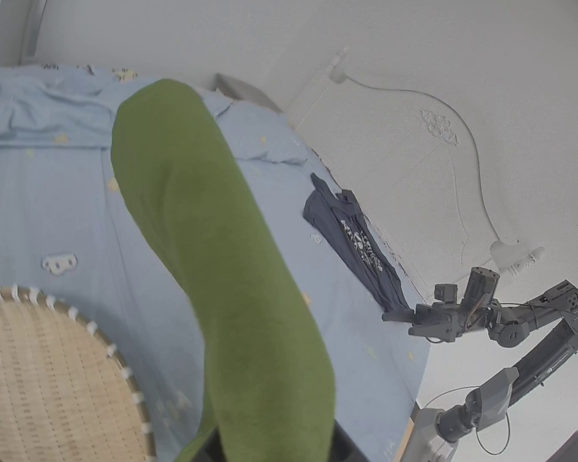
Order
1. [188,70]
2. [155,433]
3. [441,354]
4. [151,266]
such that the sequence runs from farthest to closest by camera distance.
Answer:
[188,70], [441,354], [151,266], [155,433]

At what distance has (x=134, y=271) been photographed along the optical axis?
0.935 ft

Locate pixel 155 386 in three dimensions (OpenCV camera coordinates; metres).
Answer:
(-0.165, 0.187, 0.203)

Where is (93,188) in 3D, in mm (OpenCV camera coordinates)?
(-351, -90, 319)

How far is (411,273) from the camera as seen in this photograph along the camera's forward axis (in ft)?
3.271

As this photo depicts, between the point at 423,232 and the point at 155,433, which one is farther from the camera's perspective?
the point at 423,232

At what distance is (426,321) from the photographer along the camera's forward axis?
0.336 meters

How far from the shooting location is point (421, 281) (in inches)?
38.13

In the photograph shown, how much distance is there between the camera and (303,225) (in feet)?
2.193

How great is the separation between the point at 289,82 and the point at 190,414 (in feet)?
5.827

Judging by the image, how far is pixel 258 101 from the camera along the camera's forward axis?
1313 millimetres

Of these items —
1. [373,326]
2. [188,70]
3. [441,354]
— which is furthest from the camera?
[188,70]

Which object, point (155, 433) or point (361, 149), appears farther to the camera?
point (361, 149)

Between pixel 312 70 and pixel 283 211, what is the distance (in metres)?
1.196

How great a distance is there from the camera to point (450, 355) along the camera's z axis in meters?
0.856

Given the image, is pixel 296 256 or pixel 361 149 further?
pixel 361 149

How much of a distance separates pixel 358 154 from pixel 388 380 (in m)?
1.031

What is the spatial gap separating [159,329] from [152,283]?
0.072 metres

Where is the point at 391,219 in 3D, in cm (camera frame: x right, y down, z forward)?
(50.7, -6.8, 105.1)

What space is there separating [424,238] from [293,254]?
2.456ft

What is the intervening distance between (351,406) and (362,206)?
96.2 cm

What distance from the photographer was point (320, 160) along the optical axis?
1205 millimetres

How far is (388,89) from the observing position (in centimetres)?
99.4
